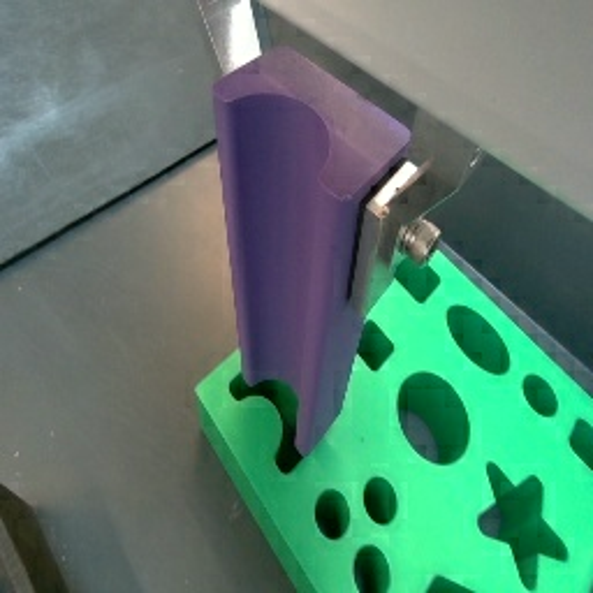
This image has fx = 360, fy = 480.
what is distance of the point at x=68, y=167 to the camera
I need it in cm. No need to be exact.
36 centimetres
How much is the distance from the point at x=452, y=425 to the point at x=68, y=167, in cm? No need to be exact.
39 centimetres
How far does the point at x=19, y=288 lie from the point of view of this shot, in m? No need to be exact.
0.32 metres
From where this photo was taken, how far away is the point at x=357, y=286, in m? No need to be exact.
0.13 metres
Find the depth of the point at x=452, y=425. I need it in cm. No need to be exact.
27 centimetres
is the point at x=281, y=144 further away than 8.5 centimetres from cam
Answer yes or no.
Yes
